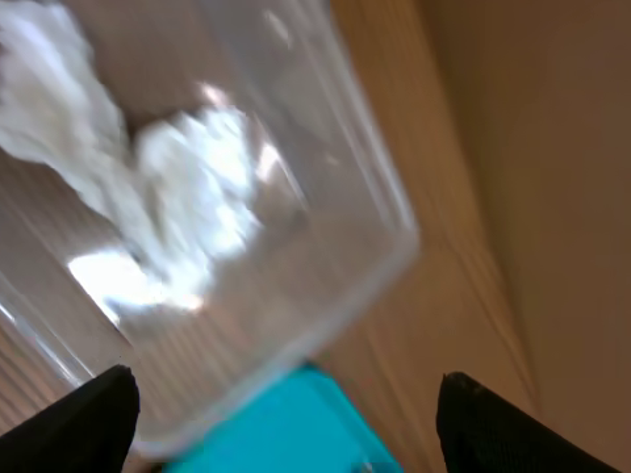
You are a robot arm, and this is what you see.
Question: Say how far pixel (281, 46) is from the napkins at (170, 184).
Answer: approx. 12.8 centimeters

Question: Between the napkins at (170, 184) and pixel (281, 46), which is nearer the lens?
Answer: the napkins at (170, 184)

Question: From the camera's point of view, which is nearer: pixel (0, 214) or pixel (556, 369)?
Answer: pixel (0, 214)

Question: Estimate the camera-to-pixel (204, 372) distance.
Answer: approx. 30.8 centimeters

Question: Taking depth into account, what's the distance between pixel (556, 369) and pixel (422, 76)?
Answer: approx. 33.6 centimeters

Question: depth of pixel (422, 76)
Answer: approx. 36.8 centimeters

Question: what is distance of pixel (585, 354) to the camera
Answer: approx. 42.0 centimeters

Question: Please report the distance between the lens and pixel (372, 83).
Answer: approx. 34.4 centimeters

